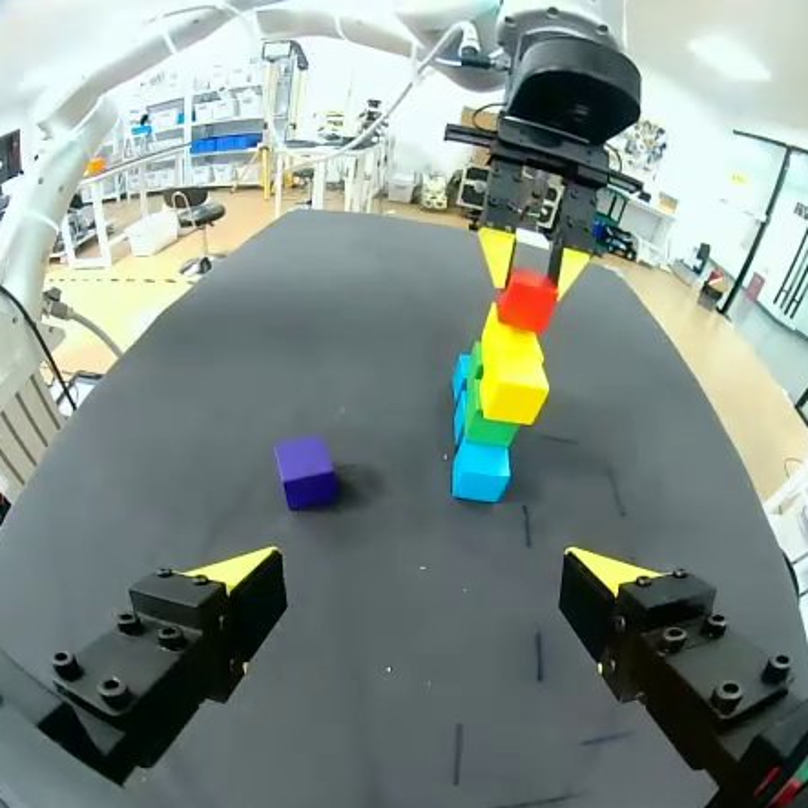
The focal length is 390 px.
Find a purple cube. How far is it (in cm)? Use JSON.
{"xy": [301, 458], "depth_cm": 21.4}
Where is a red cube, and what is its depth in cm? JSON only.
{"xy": [528, 300], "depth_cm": 22.1}
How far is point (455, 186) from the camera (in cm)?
353.6
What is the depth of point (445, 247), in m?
0.59
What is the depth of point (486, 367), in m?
0.23
